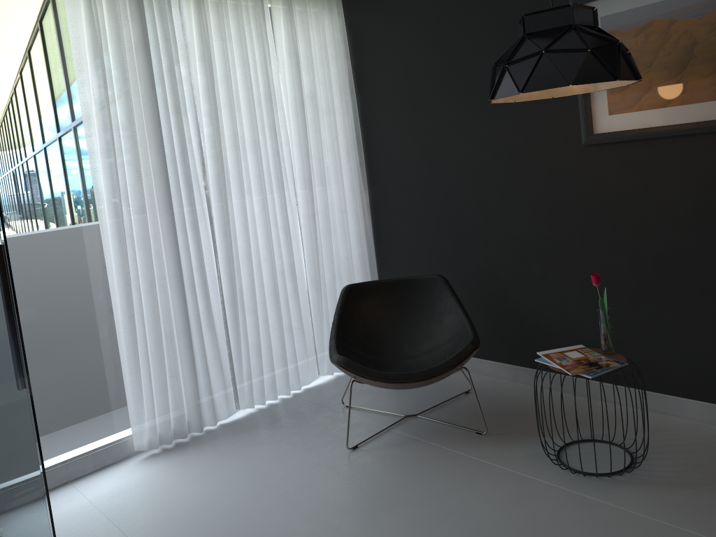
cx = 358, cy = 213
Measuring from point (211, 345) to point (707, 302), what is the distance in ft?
8.26

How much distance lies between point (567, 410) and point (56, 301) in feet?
8.62

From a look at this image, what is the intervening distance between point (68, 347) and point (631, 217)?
284 cm

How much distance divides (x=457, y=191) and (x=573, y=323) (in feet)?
3.29

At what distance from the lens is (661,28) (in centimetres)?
274

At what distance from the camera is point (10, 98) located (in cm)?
293

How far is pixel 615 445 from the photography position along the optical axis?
2.74 meters

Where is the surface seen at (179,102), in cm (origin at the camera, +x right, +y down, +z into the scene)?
(-96, -60, 332)

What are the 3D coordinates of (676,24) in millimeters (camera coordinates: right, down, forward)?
(1391, -827, 2698)

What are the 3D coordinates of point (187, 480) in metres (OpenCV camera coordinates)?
(-0.80, 1.25, 2.91)

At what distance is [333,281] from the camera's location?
4.05m

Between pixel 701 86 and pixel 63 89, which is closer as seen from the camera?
pixel 701 86

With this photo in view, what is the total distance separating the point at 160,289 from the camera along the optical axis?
3.30 m

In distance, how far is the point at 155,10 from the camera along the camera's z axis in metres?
3.31

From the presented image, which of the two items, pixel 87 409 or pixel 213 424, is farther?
pixel 213 424

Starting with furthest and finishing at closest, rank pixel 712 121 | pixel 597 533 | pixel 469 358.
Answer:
pixel 469 358 → pixel 712 121 → pixel 597 533

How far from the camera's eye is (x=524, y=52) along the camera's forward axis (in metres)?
2.37

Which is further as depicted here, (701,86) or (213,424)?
(213,424)

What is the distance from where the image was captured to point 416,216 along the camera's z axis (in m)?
4.01

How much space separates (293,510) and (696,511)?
152 cm

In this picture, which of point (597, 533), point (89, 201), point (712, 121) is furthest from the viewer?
point (89, 201)

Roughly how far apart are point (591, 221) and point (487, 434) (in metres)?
1.18

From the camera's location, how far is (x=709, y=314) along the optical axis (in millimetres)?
2779
